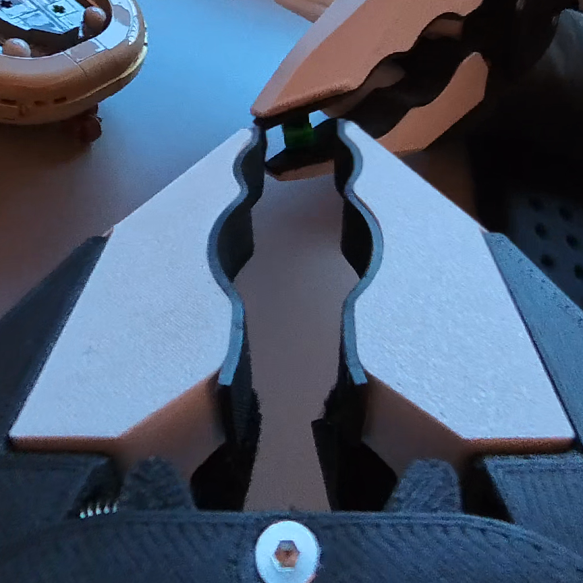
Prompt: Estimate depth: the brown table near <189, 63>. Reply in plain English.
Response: Looking through the camera, the brown table near <189, 63> is about 11.8 inches away.

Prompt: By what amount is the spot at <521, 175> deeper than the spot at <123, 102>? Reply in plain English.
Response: The range offset of the spot at <521, 175> beyond the spot at <123, 102> is 2.5 inches.

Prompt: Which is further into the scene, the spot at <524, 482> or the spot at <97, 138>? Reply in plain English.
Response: Given the spot at <524, 482> and the spot at <97, 138>, the farther one from the lens is the spot at <97, 138>.

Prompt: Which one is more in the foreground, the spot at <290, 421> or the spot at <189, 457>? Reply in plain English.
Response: Weighing the spot at <290, 421> against the spot at <189, 457> for camera distance, the nearer is the spot at <189, 457>.

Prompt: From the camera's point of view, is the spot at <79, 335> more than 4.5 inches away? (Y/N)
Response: N

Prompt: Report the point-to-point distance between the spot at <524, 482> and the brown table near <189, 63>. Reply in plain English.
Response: The 3D distance between the spot at <524, 482> and the brown table near <189, 63> comes to 11.6 inches.

